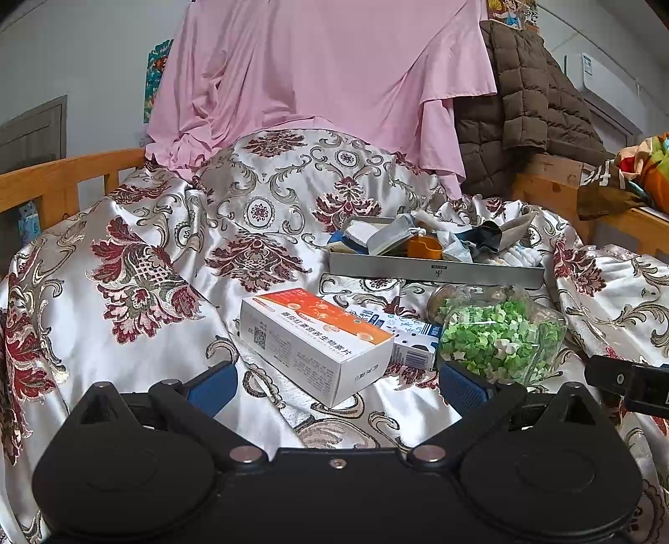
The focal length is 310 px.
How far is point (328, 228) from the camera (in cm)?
67.5
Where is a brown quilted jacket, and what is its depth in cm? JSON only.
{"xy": [537, 112], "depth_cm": 62.7}
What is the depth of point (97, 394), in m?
0.074
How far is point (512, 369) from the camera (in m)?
0.255
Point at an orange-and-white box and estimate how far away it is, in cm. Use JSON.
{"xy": [330, 352], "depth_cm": 23.1}
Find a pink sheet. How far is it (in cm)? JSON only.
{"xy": [375, 70], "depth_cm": 99.2}
